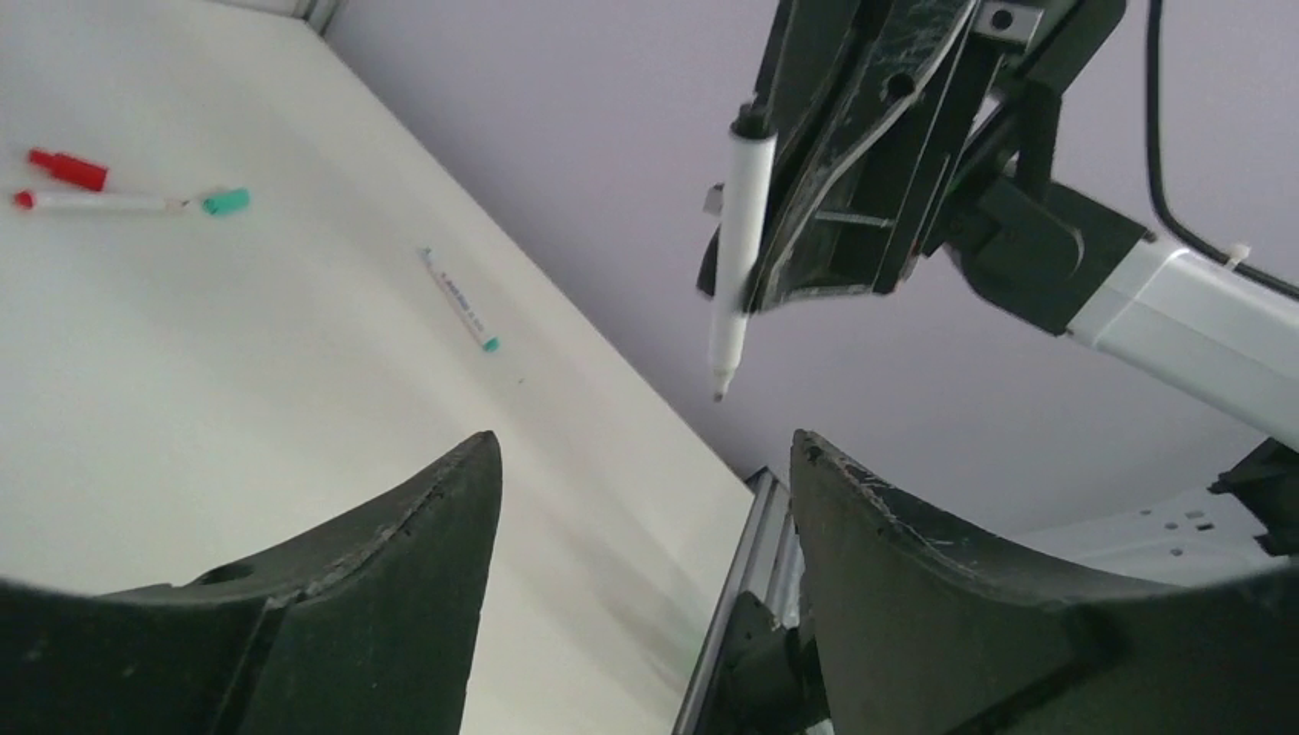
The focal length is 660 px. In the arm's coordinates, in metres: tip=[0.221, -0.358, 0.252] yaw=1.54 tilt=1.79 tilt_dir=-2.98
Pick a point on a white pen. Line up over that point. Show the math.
White pen: pixel (489, 343)
Going straight down, the gripper lands: below the picture
Offset right in the picture ≈ 0.022 m
Offset up in the picture ≈ 0.359 m
Picture right, in the arm's axes = (cos(yaw), sin(yaw)) = (cos(1.54), sin(1.54)) = (0.031, 1.000)
Picture up, in the arm's axes = (-sin(yaw), cos(yaw)) = (-1.000, 0.031)
Move = offset right × picture right + offset up × picture up = 0.022 × (0.031, 1.000) + 0.359 × (-1.000, 0.031) = (-0.358, 0.033) m
Goal = tip + move = (0.221, -0.358) + (-0.358, 0.033) = (-0.137, -0.325) m
Distance to move = √((-0.358)² + 0.033²) = 0.360 m
Lined up to begin with (within 0.02 m)? 0.360 ≥ 0.02, so no
